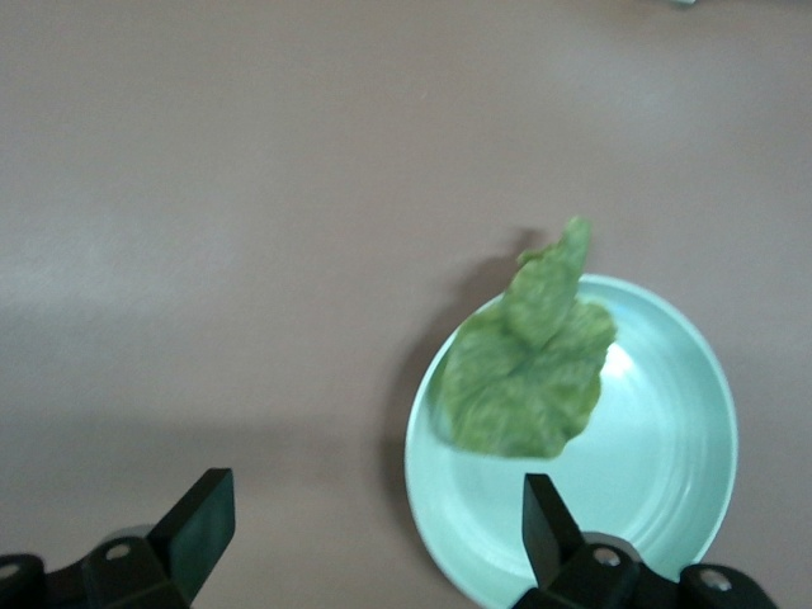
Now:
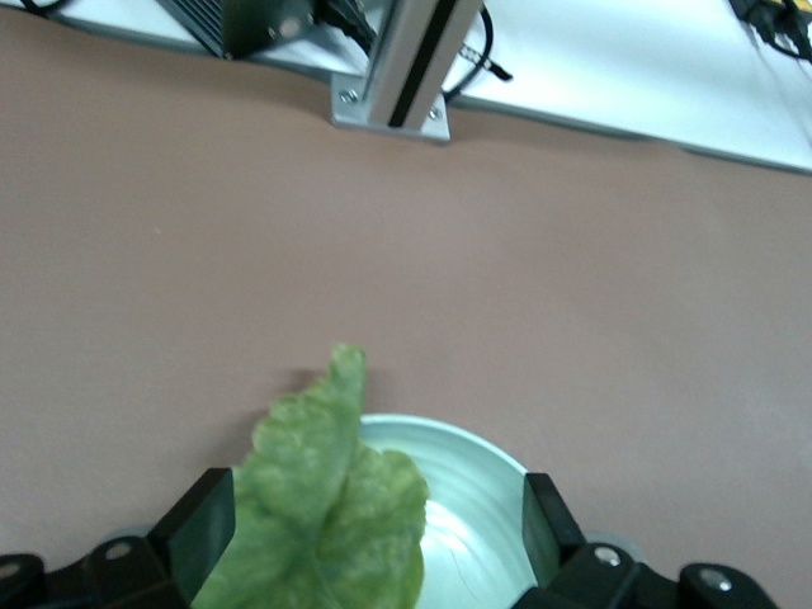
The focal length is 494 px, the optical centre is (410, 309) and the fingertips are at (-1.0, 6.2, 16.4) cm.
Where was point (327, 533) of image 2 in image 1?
[542, 352]
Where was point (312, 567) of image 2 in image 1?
[526, 371]
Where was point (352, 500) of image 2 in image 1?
[561, 334]
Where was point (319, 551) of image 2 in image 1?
[532, 362]
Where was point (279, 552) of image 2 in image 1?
[512, 359]
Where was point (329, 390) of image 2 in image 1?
[561, 252]
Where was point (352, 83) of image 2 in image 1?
out of view
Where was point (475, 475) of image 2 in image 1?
[653, 330]
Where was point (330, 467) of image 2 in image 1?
[558, 310]
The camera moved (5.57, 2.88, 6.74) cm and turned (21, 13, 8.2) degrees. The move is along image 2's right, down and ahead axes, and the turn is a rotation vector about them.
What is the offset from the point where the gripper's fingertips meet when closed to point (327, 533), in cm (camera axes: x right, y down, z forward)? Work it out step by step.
Match in image 1: (542, 352)
Lens distortion: small
Without the rotation = (542, 352) rotated by (-21, -13, -8.2) degrees = (452, 531)
Disparity in x = 452 - 327 = 125 px
Pixels from centre = 452 - 410 = 42 px
Depth = (focal length * move right - pixels from centre * move ahead) / disparity = (494 * 5.57 - 42 * 6.74) / 125 = (2751.58 - 283.08) / 125 = 2468.5 / 125 = 19.7 cm
Right of the camera = (x - centre x) * depth / focal length = (327 - 410) * 19.7 / 494 = -3.3 cm
Down from the camera = (y - centre y) * depth / focal length = (533 - 309) * 19.7 / 494 = 8.9 cm
From the fingertips = (right, down, depth) - fingertips = (-3.3, 8.9, 19.7) - (-1.0, 6.2, 16.4) = (-2.3, 2.7, 3.3) cm
Between the fingers? no
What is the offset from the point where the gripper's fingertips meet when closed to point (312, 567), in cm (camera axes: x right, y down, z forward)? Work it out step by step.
Match in image 1: (526, 371)
Lens distortion: small
Without the rotation = (526, 371) rotated by (-21, -13, -8.2) degrees = (440, 557)
Disparity in x = 440 - 312 = 128 px
Pixels from centre = 440 - 410 = 30 px
Depth = (focal length * move right - pixels from centre * move ahead) / disparity = (494 * 5.57 - 30 * 6.74) / 128 = (2751.58 - 202.2) / 128 = 2549.38 / 128 = 19.9 cm
Right of the camera = (x - centre x) * depth / focal length = (312 - 410) * 19.9 / 494 = -3.9 cm
Down from the camera = (y - centre y) * depth / focal length = (567 - 309) * 19.9 / 494 = 10.4 cm
From the fingertips = (right, down, depth) - fingertips = (-3.9, 10.4, 19.9) - (-1.0, 6.2, 16.4) = (-2.9, 4.2, 3.5) cm
Between the fingers? no
